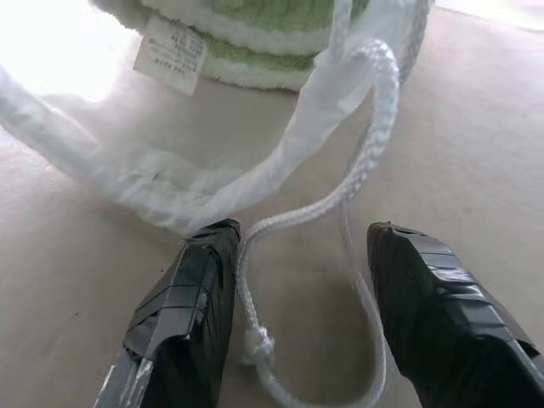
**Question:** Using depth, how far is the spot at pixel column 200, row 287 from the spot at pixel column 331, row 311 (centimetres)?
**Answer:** 4.4 centimeters

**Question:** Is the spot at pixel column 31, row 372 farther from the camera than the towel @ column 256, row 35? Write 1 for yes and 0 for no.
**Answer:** 0

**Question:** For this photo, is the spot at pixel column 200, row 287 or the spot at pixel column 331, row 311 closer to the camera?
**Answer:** the spot at pixel column 200, row 287

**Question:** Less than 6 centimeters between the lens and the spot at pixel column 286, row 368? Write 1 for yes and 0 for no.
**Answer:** 0

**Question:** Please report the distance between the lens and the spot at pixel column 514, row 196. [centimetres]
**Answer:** 12.7 centimeters

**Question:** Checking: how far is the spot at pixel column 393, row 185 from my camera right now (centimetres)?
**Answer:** 12.4 centimeters

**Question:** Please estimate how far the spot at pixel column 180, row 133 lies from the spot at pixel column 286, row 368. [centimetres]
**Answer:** 8.8 centimeters

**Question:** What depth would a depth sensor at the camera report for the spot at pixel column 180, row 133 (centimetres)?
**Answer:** 12.6 centimeters

